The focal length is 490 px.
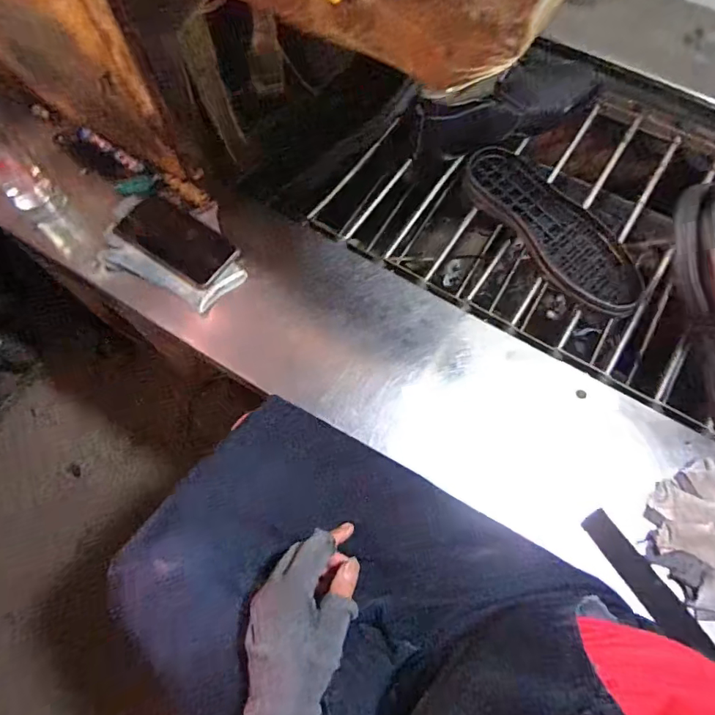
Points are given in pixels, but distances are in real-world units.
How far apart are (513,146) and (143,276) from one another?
1.892 feet

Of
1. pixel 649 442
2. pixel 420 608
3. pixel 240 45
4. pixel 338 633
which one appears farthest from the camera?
pixel 240 45

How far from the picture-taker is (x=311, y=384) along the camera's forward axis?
22.93 inches

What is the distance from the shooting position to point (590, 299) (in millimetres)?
633

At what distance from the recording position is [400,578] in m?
0.492

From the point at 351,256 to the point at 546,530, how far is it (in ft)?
1.338

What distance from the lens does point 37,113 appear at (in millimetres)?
725

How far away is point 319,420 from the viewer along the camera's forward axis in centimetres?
56.5

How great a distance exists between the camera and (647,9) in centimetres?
77.1

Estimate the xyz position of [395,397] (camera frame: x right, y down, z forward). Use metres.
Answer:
(0.044, 0.047, 0.574)

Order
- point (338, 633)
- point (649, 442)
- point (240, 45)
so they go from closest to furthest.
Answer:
1. point (338, 633)
2. point (649, 442)
3. point (240, 45)

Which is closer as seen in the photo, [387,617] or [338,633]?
[338,633]

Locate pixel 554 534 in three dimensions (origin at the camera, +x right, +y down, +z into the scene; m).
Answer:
(0.212, 0.190, 0.528)

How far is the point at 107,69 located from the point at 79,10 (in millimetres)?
73

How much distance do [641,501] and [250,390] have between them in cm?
44.9

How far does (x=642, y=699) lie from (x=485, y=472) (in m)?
0.274

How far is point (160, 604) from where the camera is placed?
47.2cm

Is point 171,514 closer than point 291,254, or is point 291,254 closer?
point 171,514

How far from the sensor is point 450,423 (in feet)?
1.876

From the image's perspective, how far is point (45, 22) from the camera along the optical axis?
1.816 feet

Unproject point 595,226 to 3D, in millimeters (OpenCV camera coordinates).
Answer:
(331, -182, 683)

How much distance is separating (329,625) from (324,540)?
0.072m

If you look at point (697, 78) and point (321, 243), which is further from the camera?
point (697, 78)
